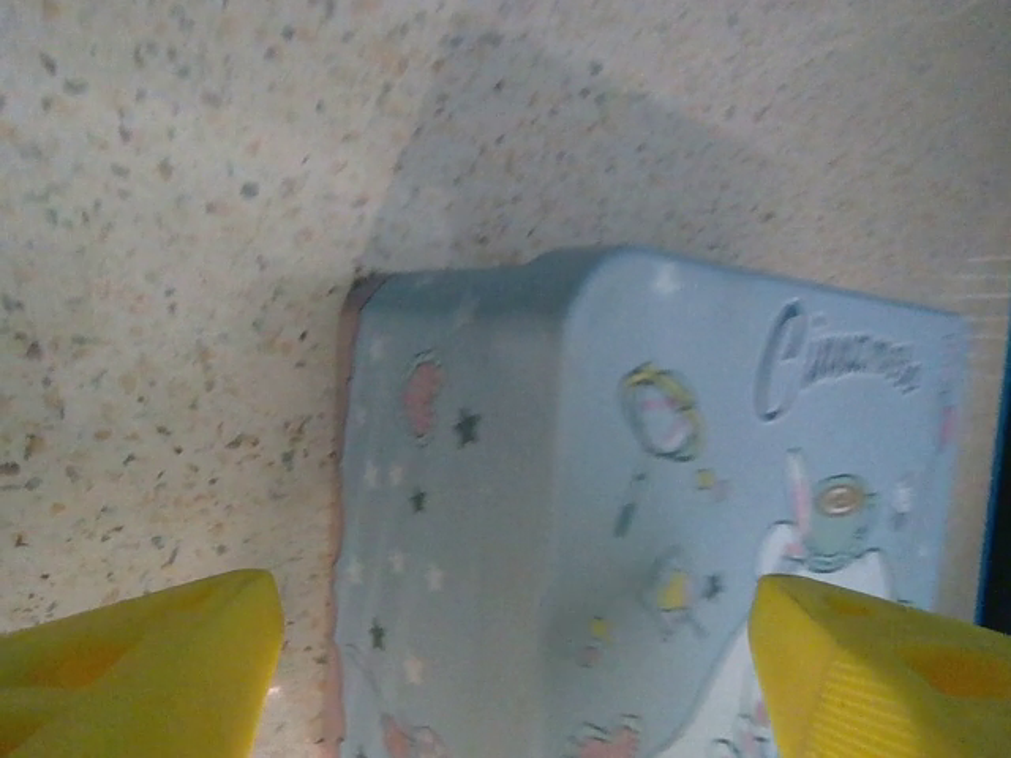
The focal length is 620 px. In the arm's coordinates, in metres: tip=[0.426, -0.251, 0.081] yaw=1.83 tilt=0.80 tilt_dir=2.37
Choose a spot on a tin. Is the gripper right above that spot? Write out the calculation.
Tin: pixel (632, 506)
Where the gripper would land: (513, 603)
Offset right in the image: about 0.013 m
Offset up in the image: about 0.015 m
Image right, in the arm's axes = (cos(yaw), sin(yaw)) = (cos(1.83), sin(1.83)) = (-0.256, 0.967)
Image up, in the arm's axes = (-sin(yaw), cos(yaw)) = (-0.967, -0.256)
Move = offset right * image right + offset up * image up = 0.013 * (-0.256, 0.967) + 0.015 * (-0.967, -0.256) = (-0.018, 0.009) m
Target = tip + move = (0.426, -0.251) + (-0.018, 0.009) = (0.408, -0.242) m
Length of the move = sqrt((-0.018)^2 + 0.009^2) = 0.02012 m
Lined up (within 0.02 m)? 0.02012 >= 0.02, so no
